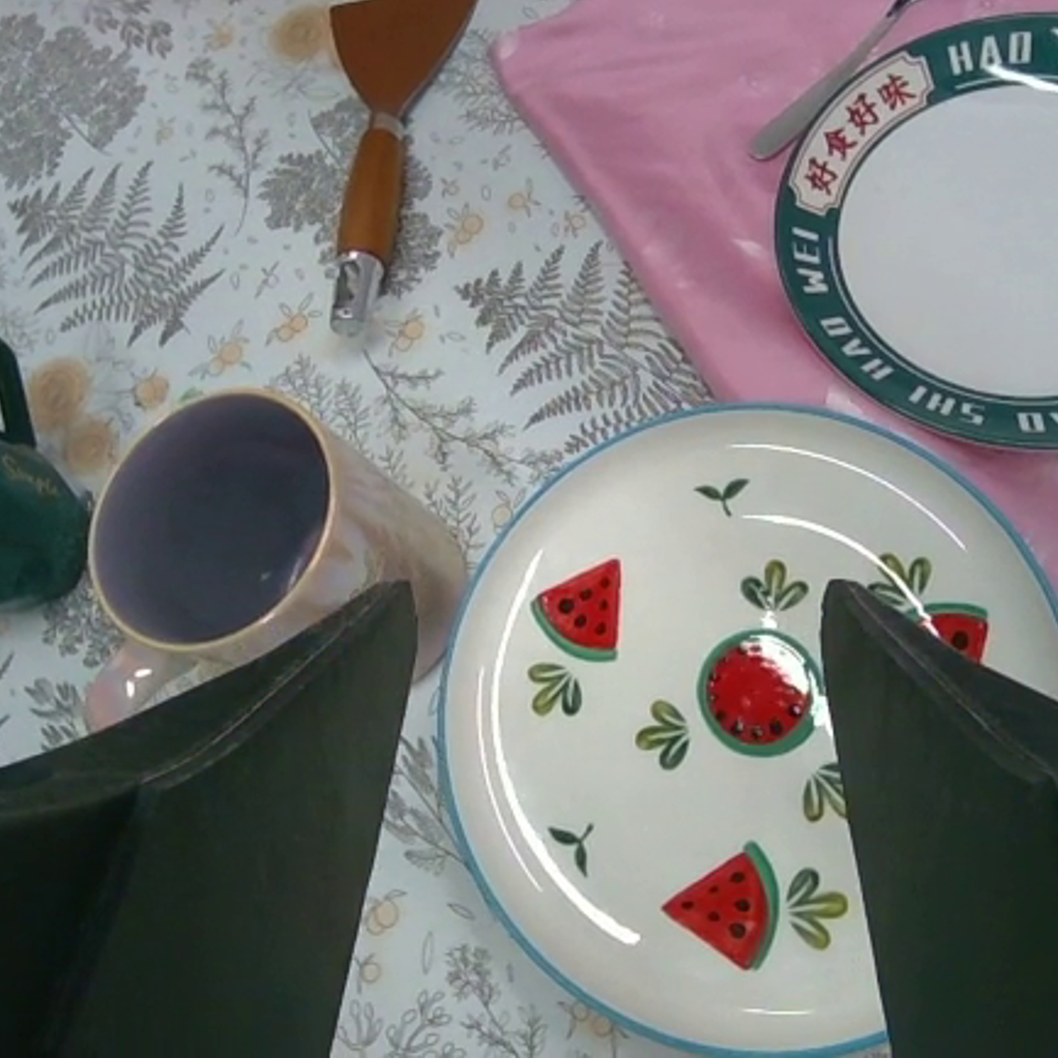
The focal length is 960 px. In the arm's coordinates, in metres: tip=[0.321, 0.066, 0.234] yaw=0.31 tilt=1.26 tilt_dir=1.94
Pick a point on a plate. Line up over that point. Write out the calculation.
Plate: pixel (648, 790)
Going straight down, the gripper lands at: (723, 745)
Offset right in the image ≈ -0.025 m
Offset up in the image ≈ -0.014 m
Image right, in the arm's axes = (cos(yaw), sin(yaw)) = (cos(0.31), sin(0.31)) = (0.952, 0.305)
Image up, in the arm's axes = (-sin(yaw), cos(yaw)) = (-0.305, 0.952)
Move = offset right × image right + offset up × image up = -0.025 × (0.952, 0.305) + (-0.014) × (-0.305, 0.952) = (-0.020, -0.021) m
Target = tip + move = (0.321, 0.066) + (-0.020, -0.021) = (0.301, 0.045) m
Length of the move = √((-0.020)² + (-0.021)²) = 0.029 m
Already lined up (within 0.02 m)? 0.029 ≥ 0.02, so no
